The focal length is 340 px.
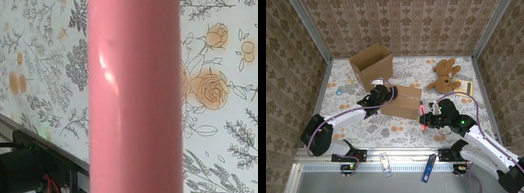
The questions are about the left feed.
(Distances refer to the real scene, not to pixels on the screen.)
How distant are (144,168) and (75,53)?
0.364 metres

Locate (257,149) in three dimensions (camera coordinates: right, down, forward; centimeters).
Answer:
(8.6, 3.6, 22.7)

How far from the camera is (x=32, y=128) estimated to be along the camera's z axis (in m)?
0.527

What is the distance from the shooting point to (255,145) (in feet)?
0.748

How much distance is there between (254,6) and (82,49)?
211 millimetres

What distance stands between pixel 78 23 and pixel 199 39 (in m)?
0.174

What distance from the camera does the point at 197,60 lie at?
0.851 ft

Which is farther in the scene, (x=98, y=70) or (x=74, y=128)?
(x=74, y=128)

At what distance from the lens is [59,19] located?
418 mm

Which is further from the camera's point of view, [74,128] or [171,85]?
[74,128]

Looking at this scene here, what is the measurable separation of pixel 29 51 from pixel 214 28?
328 mm

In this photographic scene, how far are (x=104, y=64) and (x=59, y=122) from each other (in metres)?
0.419

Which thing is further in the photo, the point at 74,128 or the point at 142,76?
the point at 74,128

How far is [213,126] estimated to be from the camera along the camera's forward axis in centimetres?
25.3

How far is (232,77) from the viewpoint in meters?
0.237

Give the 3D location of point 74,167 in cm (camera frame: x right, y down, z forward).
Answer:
(-6.8, 8.9, 42.7)

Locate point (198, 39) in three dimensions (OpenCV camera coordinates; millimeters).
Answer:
(51, -43, 256)

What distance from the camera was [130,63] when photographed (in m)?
0.045

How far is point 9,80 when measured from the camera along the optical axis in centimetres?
57.7

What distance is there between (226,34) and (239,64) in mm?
23

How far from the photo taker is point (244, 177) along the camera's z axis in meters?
0.237
